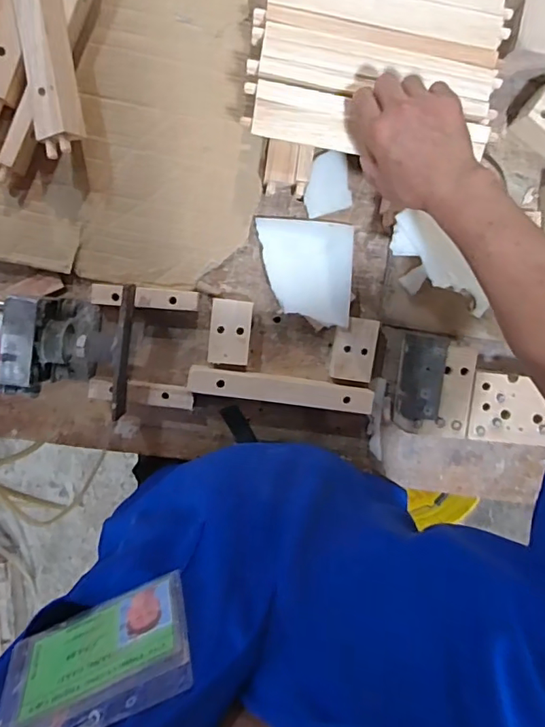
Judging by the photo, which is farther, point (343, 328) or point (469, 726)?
point (343, 328)

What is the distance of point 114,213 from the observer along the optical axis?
0.632 m

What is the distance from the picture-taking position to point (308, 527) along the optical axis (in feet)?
1.227

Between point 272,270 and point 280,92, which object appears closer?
point 280,92

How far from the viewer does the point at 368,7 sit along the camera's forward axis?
0.561 m

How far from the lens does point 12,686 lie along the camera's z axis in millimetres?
283

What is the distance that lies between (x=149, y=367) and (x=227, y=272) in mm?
153

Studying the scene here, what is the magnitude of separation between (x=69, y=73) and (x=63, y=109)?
4.0 centimetres

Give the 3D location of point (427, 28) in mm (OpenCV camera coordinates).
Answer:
(165, -359, 561)

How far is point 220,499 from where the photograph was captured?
17.61 inches

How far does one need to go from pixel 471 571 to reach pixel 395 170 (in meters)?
0.354

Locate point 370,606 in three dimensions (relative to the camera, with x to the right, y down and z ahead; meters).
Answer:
(0.052, 0.128, 0.276)

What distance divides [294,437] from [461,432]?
0.680 ft

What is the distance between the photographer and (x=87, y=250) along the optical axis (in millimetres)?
627

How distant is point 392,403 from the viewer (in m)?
0.669

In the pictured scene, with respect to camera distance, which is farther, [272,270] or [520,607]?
[272,270]

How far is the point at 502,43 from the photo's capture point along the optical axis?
588 mm

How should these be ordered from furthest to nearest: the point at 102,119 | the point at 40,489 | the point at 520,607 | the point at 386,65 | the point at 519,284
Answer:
the point at 40,489
the point at 102,119
the point at 386,65
the point at 519,284
the point at 520,607

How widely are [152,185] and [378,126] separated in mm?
287

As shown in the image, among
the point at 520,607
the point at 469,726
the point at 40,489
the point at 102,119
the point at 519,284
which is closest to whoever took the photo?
the point at 469,726

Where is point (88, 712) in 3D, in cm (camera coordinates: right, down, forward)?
(-8.9, 16.8, 25.3)

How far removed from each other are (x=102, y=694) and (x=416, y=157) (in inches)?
18.27

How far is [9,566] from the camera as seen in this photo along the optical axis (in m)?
1.489
